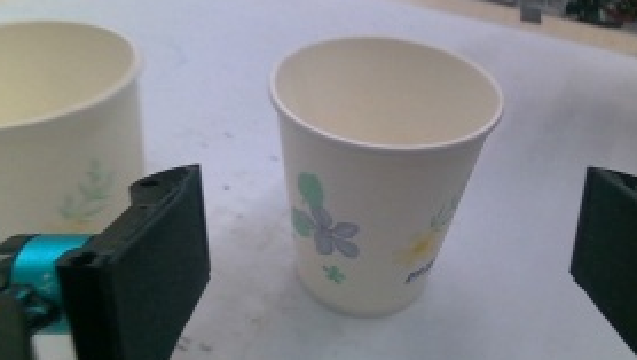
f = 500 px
What's the distance to the flowered cup seen at (x=381, y=173) from the camera position? No need to be exact.
Answer:
131 millimetres
Does the surface at (x=207, y=173) appear closer to the camera than the surface at (x=278, y=8) in this picture? (yes/no)
Answer:
yes
Let me know whether the surface at (x=395, y=60) is farther from the camera than 400 millimetres. (yes/no)
Answer:
no
Checking: how far is the flowered cup seen at (x=381, y=173) from the surface at (x=415, y=285)? No need to be exact.
Answer:
63 millimetres
Tell me the distance from the viewpoint to the surface at (x=617, y=351). No need to be exact.
Answer:
172 millimetres
